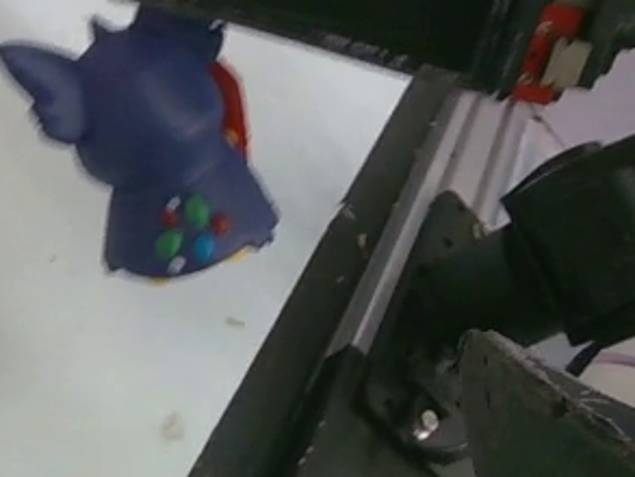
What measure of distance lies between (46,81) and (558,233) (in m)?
0.28

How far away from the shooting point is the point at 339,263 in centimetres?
45.7

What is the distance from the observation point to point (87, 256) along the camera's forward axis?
336 millimetres

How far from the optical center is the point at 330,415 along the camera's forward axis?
15.15 inches

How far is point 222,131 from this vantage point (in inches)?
7.56

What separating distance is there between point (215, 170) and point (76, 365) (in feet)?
0.49

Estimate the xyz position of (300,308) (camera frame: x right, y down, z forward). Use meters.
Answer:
(-0.009, 0.035, 0.416)

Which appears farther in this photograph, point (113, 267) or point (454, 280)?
point (454, 280)

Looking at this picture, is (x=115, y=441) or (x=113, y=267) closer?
(x=113, y=267)

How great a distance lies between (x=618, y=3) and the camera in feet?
0.53

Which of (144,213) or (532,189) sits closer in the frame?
(144,213)

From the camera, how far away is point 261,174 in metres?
0.44

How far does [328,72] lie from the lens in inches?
21.22

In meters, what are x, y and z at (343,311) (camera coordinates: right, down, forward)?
(0.012, 0.038, 0.441)

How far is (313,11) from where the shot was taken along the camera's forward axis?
181 mm

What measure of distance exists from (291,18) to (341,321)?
269 millimetres

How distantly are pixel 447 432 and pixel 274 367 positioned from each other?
0.330ft

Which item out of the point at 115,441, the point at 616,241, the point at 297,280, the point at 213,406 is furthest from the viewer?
the point at 297,280

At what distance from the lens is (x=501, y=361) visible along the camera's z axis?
0.432ft

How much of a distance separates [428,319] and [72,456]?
8.79 inches

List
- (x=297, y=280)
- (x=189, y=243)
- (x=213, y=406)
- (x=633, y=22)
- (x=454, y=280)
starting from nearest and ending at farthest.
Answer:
(x=633, y=22)
(x=189, y=243)
(x=213, y=406)
(x=297, y=280)
(x=454, y=280)

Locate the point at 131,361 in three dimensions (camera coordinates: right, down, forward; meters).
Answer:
(-0.074, 0.048, 0.327)

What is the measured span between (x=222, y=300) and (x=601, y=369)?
32.2 centimetres
